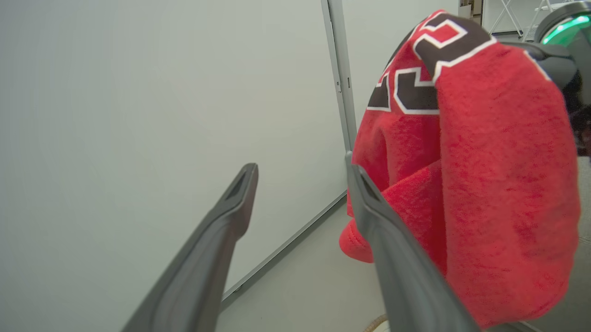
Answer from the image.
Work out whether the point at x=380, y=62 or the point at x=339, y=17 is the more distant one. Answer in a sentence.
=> Comparing the point at x=380, y=62 with the point at x=339, y=17, the object at greater depth is the point at x=380, y=62.
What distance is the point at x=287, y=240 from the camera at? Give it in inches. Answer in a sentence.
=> The estimated depth of the point at x=287, y=240 from the camera is 29.9 inches.
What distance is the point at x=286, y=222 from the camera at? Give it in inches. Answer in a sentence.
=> The distance between the lens and the point at x=286, y=222 is 29.0 inches.
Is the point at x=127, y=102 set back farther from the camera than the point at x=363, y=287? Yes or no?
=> no
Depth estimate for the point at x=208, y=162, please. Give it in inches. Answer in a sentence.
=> The z-distance from the camera to the point at x=208, y=162 is 20.7 inches.
